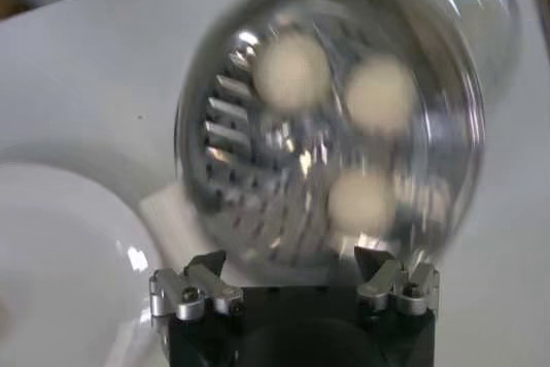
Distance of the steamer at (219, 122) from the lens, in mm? About 332 millimeters.
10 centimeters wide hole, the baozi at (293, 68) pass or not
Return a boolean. true
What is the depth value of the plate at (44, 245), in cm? About 42.2 centimeters.
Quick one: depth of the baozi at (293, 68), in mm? Somewhere near 315 millimeters.
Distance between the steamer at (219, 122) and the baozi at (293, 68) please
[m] Somewhere around 0.087 meters.
